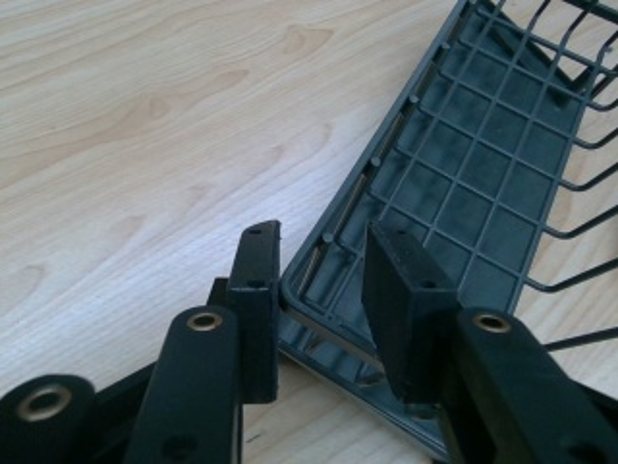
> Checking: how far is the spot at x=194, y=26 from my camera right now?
~26.5 cm.
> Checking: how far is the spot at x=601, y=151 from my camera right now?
~26.7 cm.
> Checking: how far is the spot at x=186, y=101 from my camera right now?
~24.0 cm.
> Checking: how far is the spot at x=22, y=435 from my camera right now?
~4.9 cm.
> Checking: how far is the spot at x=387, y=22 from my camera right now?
~29.2 cm.
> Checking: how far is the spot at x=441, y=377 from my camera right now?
~7.9 cm.
